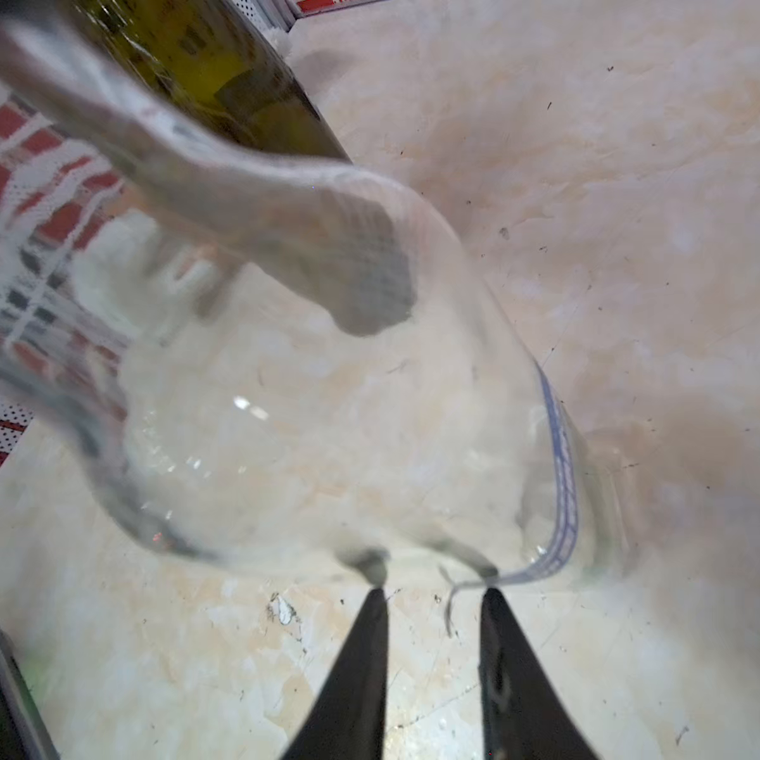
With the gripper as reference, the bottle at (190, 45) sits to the left.
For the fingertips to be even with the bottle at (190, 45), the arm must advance 14.6 cm.
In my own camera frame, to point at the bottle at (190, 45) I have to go up.
